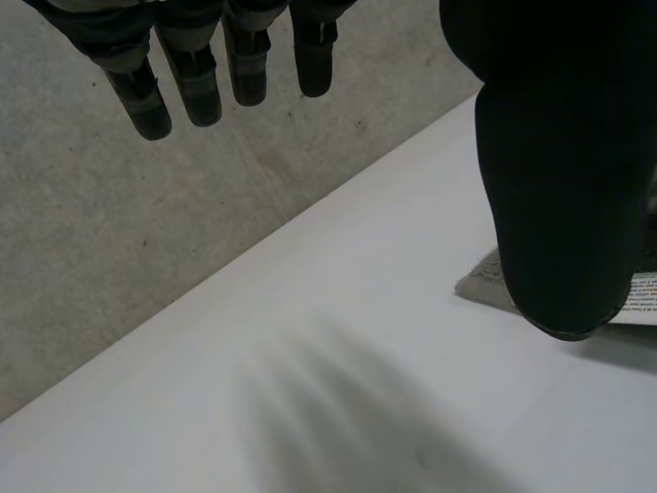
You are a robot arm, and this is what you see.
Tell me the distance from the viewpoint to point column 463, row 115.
Point column 463, row 115 sits about 738mm away.

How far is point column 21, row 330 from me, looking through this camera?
Depth: 552mm.

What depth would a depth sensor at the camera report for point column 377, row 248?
The camera is 438mm from point column 377, row 248.

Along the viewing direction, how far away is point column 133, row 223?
About 595mm.

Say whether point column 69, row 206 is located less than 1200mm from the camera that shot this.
yes

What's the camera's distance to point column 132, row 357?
It's 515mm away.

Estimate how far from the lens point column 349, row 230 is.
About 524mm from the camera.

